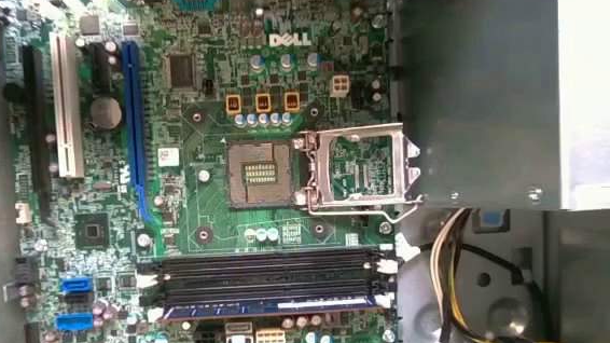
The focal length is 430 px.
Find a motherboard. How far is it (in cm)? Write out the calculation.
Position in the image: (175, 110)
Opposite edges: (15, 173), (404, 161)
Apparent span = √((404 − 15)² + (173 − 161)²) = 389 px
Actual span ≈ 24.3 cm
Depth = focal length × actual span ÷ apparent span = 430 × 24.3 ÷ 389 = 26.9 cm
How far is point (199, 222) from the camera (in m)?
0.275
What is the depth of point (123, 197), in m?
0.273
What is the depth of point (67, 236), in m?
0.273
